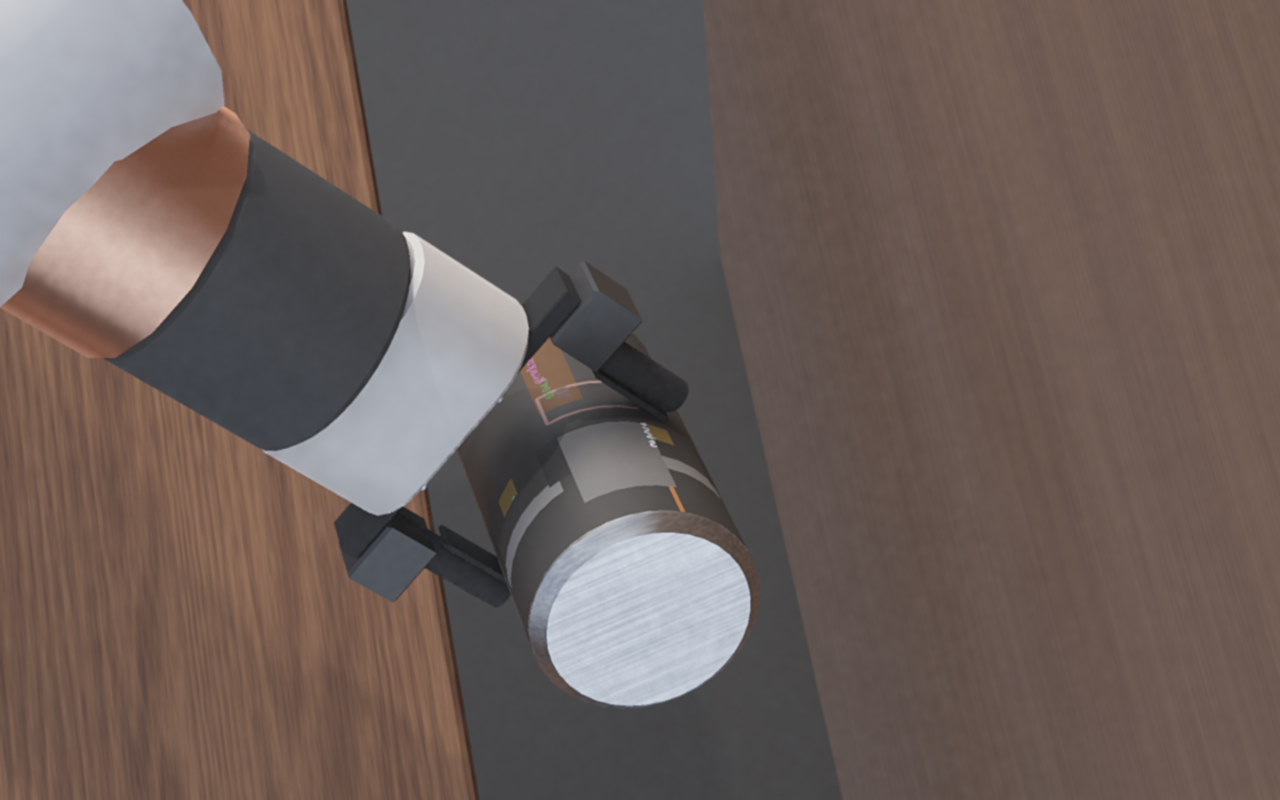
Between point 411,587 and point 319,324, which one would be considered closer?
point 319,324

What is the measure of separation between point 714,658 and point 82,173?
0.226 metres

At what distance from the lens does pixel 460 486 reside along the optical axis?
202.3cm

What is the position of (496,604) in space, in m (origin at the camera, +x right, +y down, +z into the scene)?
(-0.042, 0.060, 0.850)

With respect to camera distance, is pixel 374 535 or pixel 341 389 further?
pixel 374 535

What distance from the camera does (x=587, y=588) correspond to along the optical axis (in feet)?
2.574

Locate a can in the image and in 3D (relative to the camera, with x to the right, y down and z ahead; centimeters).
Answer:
(609, 537), at (-0.8, 3.7, 77.9)

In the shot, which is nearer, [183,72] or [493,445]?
[183,72]

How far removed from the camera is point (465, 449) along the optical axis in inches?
33.94

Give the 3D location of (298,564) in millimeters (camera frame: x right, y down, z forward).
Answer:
(-117, 56, 990)

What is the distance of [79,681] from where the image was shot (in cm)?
97.5

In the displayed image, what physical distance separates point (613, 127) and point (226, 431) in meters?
1.157

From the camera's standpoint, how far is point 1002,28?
0.779m

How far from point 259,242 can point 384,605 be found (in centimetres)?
26.4

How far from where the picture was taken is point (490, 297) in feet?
2.609

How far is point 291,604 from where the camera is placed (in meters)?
0.983

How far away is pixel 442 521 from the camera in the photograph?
2012mm

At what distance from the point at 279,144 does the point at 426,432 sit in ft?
0.980
